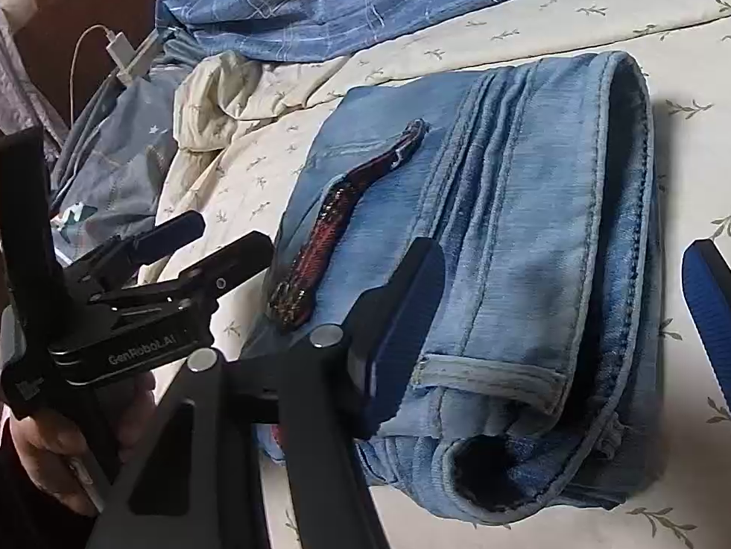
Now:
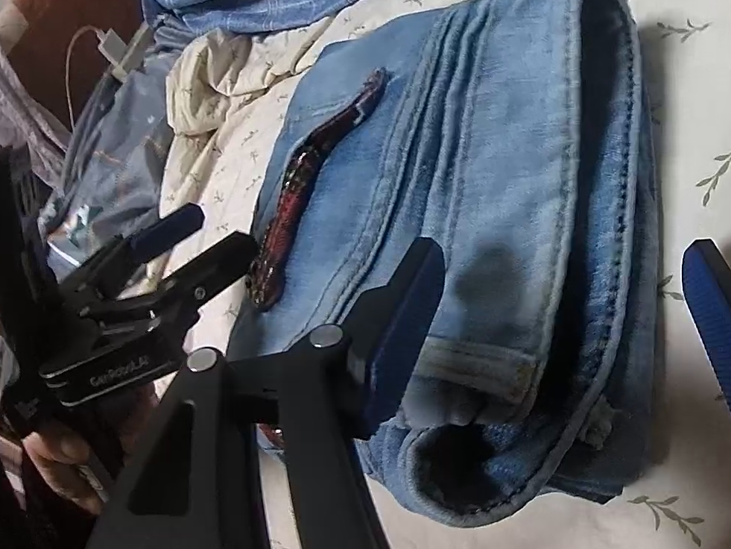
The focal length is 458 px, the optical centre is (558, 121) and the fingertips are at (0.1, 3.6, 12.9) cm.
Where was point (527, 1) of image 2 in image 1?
[562, 77]
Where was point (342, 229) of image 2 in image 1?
[377, 262]
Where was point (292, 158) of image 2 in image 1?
[329, 192]
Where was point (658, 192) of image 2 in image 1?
[662, 248]
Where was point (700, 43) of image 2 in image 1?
[703, 122]
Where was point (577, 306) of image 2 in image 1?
[595, 339]
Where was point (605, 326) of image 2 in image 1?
[619, 355]
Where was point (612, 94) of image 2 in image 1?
[628, 162]
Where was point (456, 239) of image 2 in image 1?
[490, 278]
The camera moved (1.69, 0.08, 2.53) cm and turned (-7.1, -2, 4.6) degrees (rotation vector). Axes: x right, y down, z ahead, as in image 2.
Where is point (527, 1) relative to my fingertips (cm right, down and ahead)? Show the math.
Same point in image 1: (562, 77)
Lens distortion: small
Corrected for the turn = (562, 77) rotated by (7.1, 2, -4.6) degrees = (572, 18)
Parallax in x = 572 - 527 = 45 px
Pixels from centre = 572 - 558 = 14 px
Depth = (focal length * move right - pixels from centre * move ahead) / parallax = (458 * 1.69 - 14 * 2.53) / 45 = (774.02 - 35.42) / 45 = 738.6 / 45 = 16.4 cm
Right of the camera = (x - centre x) * depth / focal length = (527 - 558) * 16.4 / 458 = -1.1 cm
Down from the camera = (y - centre y) * depth / focal length = (1 - 121) * 16.4 / 458 = -4.3 cm
Offset = (right, down, depth) - fingertips = (-1.1, -4.3, 16.4) - (0.1, 3.6, 12.9) = (-1.2, -7.9, 3.5) cm
Would closing now pinch that exact spot? no
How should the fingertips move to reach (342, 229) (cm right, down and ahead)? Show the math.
Same point in image 1: (377, 262)
Lens distortion: too large to triangulate
Depth ~ 15.4 cm
Right of the camera ~ -8.1 cm
Down from the camera ~ 4.0 cm
Offset = (right, down, depth) - fingertips = (-8.1, 4.0, 15.4) - (0.1, 3.6, 12.9) = (-8.2, 0.4, 2.5) cm
Would closing now pinch that exact spot? no
